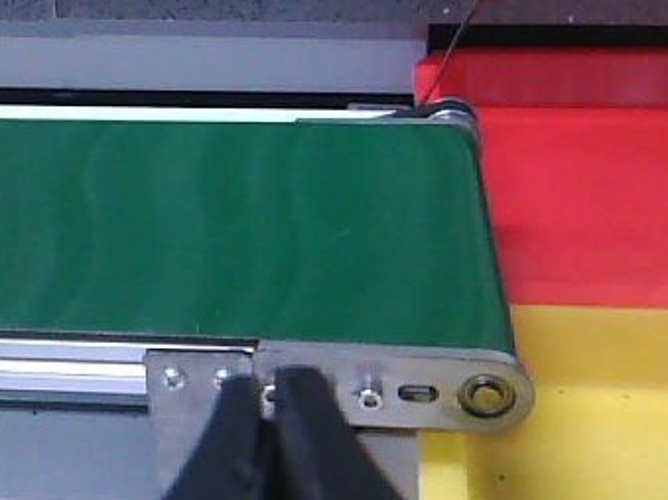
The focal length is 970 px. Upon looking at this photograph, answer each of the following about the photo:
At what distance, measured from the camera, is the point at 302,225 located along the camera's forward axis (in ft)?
1.14

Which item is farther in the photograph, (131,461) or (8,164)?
(8,164)

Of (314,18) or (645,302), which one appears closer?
(645,302)

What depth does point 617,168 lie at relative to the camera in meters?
0.52

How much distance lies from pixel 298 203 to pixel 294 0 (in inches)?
8.82

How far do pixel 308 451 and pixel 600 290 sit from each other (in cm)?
30.2

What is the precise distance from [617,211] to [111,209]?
25.4 cm

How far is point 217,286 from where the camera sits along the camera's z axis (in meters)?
0.32

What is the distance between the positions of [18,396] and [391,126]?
19.0cm

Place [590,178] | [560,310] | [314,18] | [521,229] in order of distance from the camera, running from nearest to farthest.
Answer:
1. [560,310]
2. [521,229]
3. [590,178]
4. [314,18]

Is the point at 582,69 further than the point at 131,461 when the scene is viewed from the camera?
Yes

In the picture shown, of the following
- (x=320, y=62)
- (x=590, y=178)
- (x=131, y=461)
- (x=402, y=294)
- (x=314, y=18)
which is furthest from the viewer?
(x=320, y=62)

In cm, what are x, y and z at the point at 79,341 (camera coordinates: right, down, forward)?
(-7.7, 2.8, 29.2)

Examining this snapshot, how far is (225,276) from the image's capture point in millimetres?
319

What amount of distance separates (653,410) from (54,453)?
0.710 ft

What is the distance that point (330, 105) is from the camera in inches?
23.75

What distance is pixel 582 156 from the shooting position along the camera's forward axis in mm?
532

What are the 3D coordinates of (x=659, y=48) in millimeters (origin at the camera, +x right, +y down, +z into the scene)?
(187, -117, 571)

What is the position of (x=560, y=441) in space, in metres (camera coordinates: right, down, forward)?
(0.079, 0.067, 0.355)

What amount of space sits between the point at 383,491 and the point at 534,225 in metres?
0.40

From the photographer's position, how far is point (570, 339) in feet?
1.23

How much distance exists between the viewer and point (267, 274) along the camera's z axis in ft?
1.05

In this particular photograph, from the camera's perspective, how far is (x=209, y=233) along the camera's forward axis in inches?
13.49
